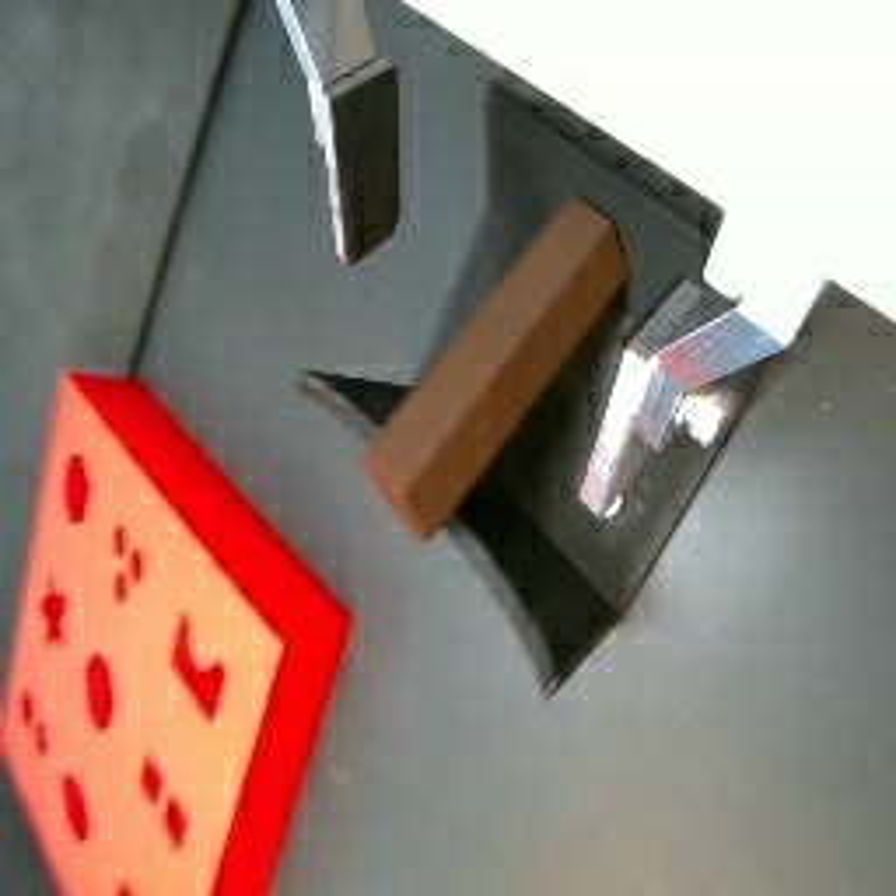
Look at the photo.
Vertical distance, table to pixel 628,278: 17 mm.
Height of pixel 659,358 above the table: 110 mm.
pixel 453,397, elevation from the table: 72 mm.
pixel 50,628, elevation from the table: 47 mm.
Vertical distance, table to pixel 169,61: 27 mm.
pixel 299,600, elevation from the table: 21 mm.
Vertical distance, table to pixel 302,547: 0 mm.
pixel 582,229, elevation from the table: 35 mm.
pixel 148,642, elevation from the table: 50 mm.
